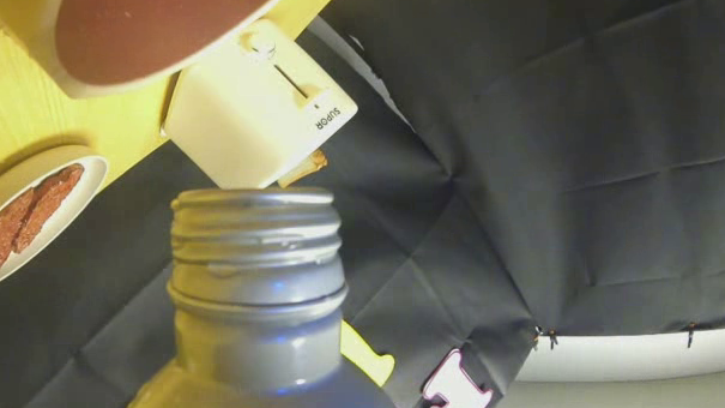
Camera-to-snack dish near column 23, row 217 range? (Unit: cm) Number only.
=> 24.9
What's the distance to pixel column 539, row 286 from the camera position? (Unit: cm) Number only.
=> 122.1
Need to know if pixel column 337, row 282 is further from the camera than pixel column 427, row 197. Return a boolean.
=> false
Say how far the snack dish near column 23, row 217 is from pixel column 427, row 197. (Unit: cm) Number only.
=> 91.9
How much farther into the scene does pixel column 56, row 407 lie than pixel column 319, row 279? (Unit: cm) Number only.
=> 33.2
